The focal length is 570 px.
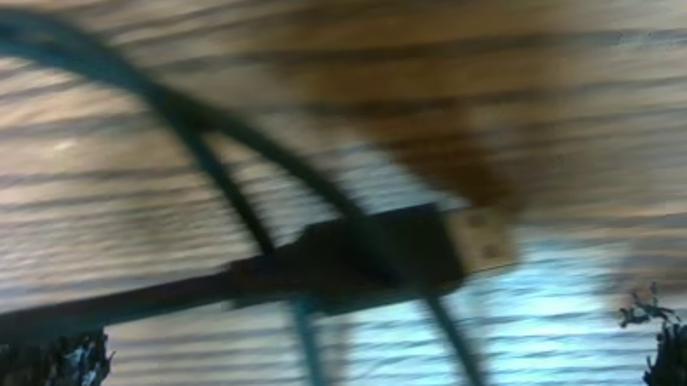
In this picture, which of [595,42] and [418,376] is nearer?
[595,42]

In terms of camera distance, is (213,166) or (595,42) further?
(213,166)

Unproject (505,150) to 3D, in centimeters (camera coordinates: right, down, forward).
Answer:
(2.9, -0.8, 9.9)

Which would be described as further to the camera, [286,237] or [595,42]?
[286,237]

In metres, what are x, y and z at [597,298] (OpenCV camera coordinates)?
(0.049, 0.020, 0.106)

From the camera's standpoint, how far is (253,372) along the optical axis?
12.7 cm

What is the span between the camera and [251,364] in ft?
0.42

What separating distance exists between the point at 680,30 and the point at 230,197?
85 millimetres

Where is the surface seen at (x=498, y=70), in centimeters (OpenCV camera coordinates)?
(2.7, -2.1, 9.4)

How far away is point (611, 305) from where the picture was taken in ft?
0.35

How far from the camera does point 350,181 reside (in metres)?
0.11

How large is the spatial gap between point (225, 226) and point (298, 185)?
0.02 meters

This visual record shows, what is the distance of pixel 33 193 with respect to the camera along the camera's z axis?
0.394 ft

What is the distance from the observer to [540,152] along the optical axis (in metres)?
0.10

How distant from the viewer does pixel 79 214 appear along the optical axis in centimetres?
12.0

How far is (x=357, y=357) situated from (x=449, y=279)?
0.145 ft

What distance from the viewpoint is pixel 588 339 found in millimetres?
110

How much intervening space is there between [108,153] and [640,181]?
100mm

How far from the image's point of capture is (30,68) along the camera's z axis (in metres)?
0.11

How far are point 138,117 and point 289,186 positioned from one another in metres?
0.03

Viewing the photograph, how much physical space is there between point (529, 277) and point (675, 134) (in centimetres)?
3.7
